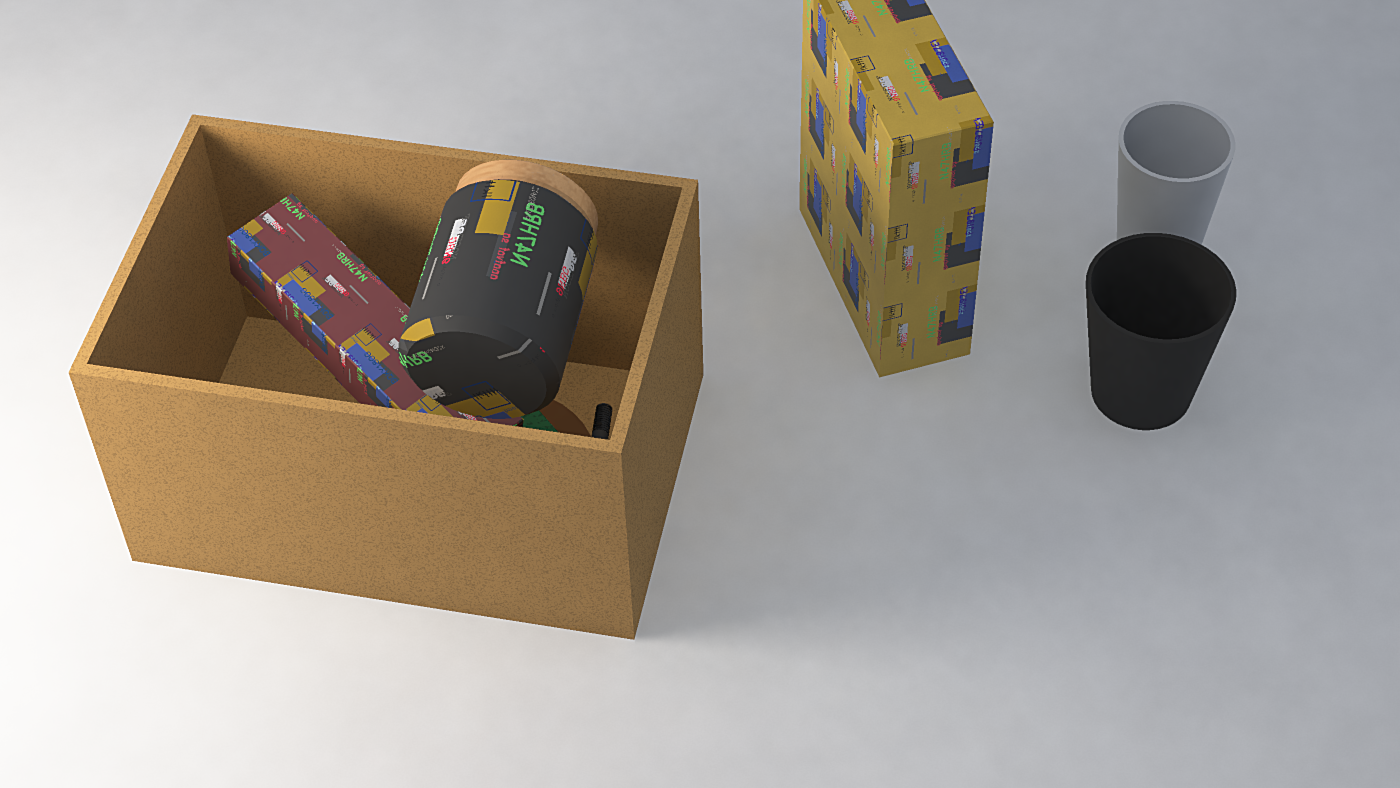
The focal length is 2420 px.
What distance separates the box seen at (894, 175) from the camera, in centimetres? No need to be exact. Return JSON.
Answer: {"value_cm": 136}
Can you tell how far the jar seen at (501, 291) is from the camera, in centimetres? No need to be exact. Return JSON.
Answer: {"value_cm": 127}
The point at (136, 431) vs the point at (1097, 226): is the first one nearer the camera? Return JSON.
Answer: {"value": true}
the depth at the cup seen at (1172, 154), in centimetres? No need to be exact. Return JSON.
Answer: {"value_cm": 152}
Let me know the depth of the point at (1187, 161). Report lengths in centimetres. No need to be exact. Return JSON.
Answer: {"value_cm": 151}
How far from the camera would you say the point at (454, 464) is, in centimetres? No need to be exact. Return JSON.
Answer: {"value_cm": 128}
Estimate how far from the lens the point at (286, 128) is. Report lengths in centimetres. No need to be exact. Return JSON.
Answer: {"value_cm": 140}
